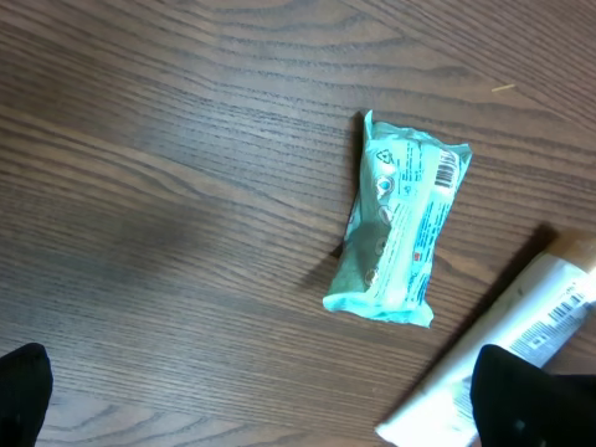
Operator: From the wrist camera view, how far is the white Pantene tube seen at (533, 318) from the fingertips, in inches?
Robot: 10.9 in
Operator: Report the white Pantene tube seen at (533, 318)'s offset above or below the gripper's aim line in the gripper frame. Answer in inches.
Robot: 4.4 in down
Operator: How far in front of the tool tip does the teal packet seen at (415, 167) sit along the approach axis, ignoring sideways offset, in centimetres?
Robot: 16.1 cm
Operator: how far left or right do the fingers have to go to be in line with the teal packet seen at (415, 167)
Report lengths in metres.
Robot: 0.096 m to the right
